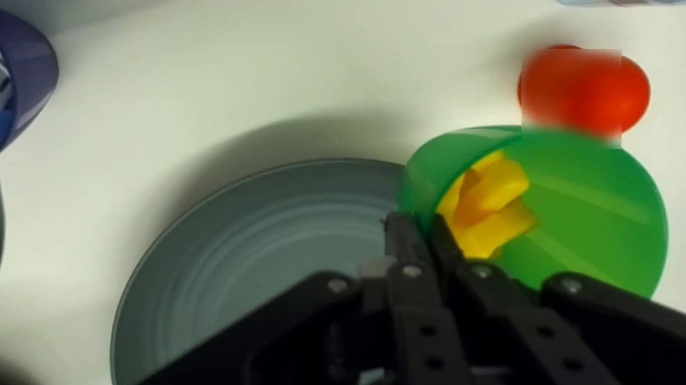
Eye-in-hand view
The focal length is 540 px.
**From the camera, how far is the grey plate at [224, 259]?
A: 61.2cm B: 31.1cm**
B

**How far into the scene is pixel [97, 240], counting from the camera?
A: 30.7cm B: 15.1cm C: 21.6cm**
A

**Let me know the depth of pixel [32, 359].
A: 54.0cm B: 19.9cm C: 32.8cm D: 89.0cm**
C

**Please tell me the depth of pixel [201, 1] as seen from the camera.
A: 27.0cm B: 12.5cm**
A

**Find the distance between pixel [161, 137] and the camera.
A: 56.5cm B: 29.1cm C: 15.0cm**
B

